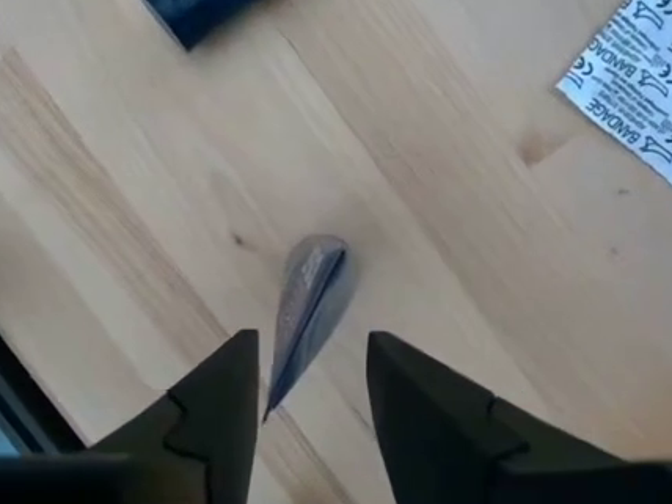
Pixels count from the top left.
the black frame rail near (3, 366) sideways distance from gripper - Left: 139 mm.
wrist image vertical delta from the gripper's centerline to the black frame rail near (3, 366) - Down: 75 mm.
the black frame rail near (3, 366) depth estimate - 246 mm.
